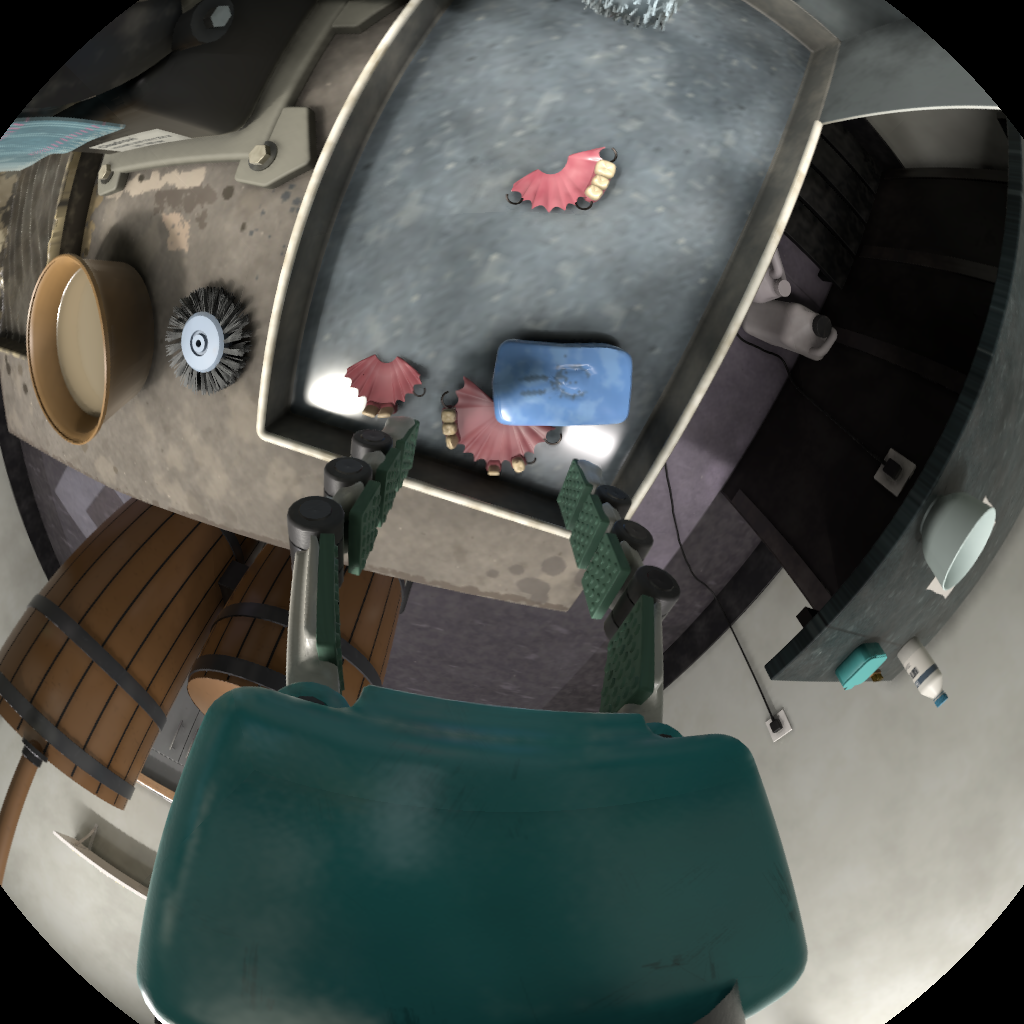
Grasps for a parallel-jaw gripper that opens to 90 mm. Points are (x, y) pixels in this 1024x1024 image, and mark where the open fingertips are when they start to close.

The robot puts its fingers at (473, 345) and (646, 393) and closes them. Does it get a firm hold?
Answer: Yes

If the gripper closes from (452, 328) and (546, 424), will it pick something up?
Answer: No

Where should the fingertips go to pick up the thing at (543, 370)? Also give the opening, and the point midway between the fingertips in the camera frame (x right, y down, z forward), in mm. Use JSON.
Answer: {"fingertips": [[557, 435], [564, 318]], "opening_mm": 59, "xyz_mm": [23, -63, 173]}

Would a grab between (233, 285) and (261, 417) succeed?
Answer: No

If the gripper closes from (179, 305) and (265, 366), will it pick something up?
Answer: No

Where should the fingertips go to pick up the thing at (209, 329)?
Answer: [[200, 272], [223, 406]]

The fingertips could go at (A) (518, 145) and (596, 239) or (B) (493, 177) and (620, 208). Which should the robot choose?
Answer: B

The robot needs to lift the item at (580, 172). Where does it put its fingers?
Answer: [[523, 225], [624, 151]]

